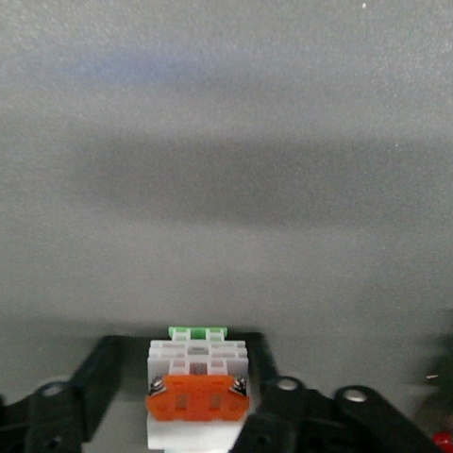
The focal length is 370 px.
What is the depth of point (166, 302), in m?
0.14
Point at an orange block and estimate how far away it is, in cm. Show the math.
Location: (194, 396)
Edges: (146, 397), (248, 397)
Size in pixels = 248 − 146 = 102 px
Actual size ≈ 3.6 cm
Distance = focal length × actual size ÷ size in pixels = 370 × 3.6 ÷ 102 = 13.1 cm
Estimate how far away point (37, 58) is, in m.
0.11
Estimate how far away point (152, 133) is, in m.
0.12
